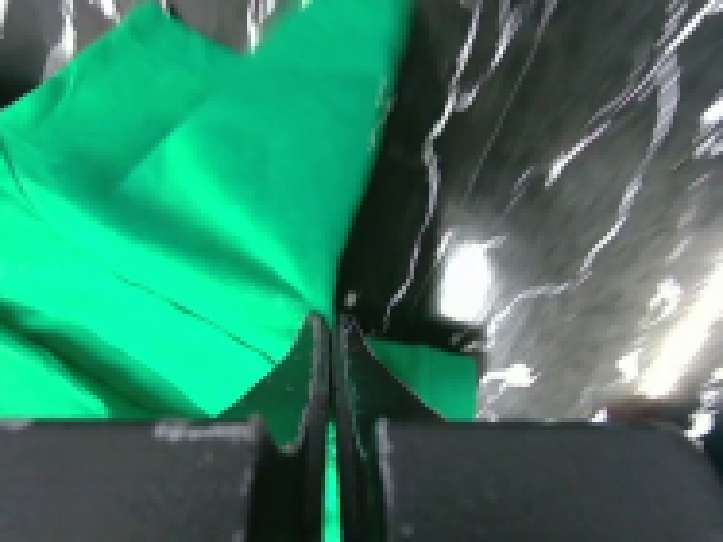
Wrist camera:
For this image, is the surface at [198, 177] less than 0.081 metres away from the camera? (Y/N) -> N
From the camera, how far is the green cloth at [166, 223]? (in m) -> Somewhere near 0.204 metres.
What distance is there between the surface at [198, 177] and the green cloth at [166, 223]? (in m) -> Roughly 0.022 metres.
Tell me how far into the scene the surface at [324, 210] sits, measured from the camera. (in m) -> I'd say 0.186 metres.
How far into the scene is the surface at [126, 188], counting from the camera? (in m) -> The surface at [126, 188] sits about 0.214 metres away.
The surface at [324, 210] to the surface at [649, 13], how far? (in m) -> About 0.134 metres.
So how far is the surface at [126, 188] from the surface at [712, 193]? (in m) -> Around 0.225 metres, point to point.
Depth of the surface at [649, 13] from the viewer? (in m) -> 0.193 metres or so.
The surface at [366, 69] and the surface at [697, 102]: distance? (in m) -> Around 0.120 metres.
